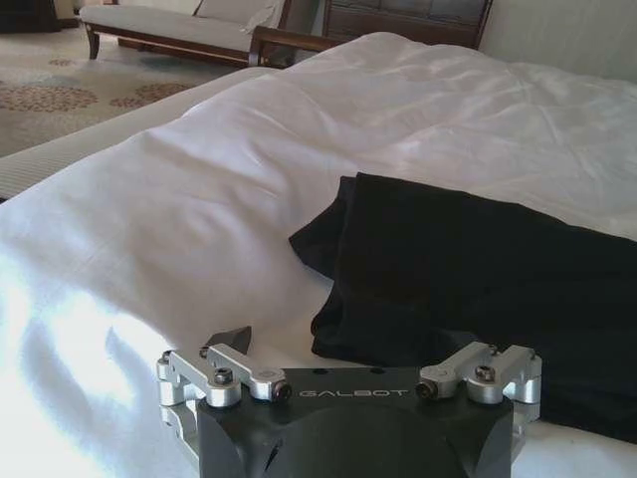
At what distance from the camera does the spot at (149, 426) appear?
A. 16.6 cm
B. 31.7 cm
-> A. 16.6 cm
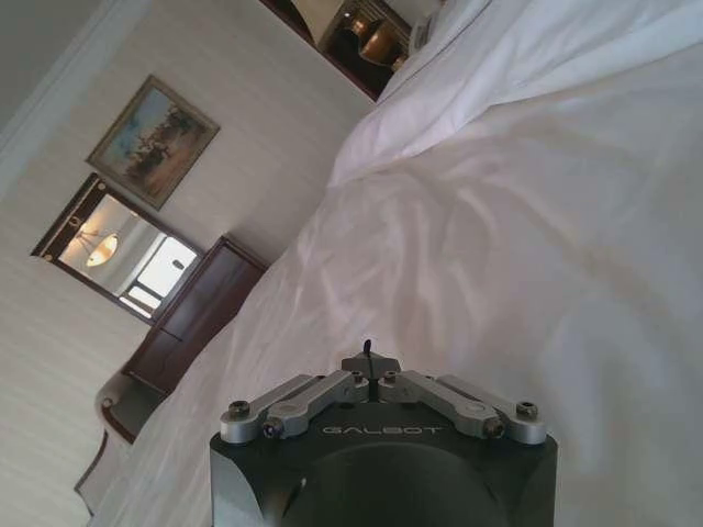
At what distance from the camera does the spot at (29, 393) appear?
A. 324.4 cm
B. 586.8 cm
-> A. 324.4 cm
